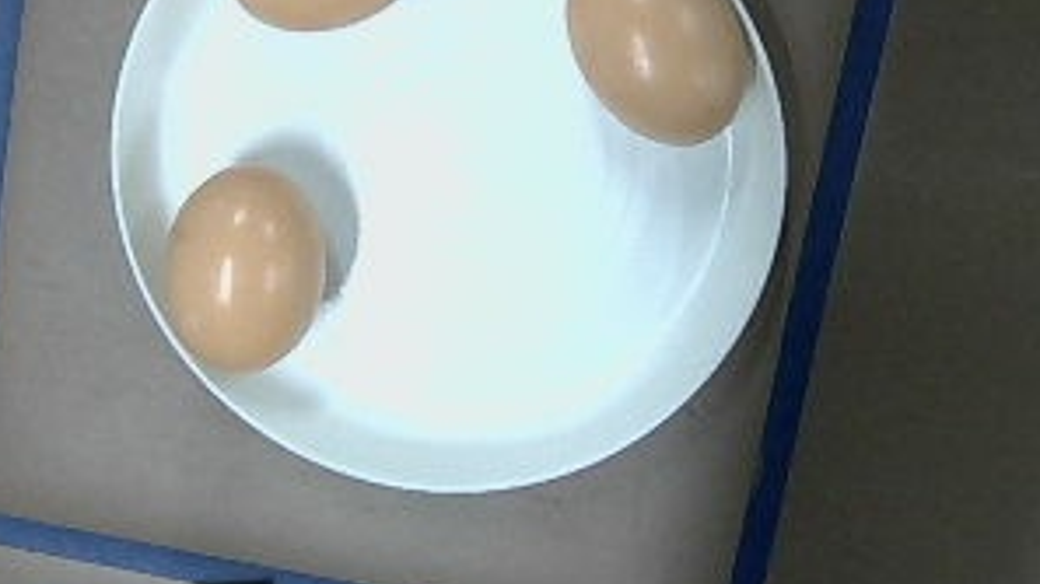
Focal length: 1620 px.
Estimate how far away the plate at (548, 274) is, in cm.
45.8
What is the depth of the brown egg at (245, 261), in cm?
44.1
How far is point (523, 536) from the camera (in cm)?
48.1
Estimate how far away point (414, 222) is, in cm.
46.3
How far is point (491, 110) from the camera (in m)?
0.455
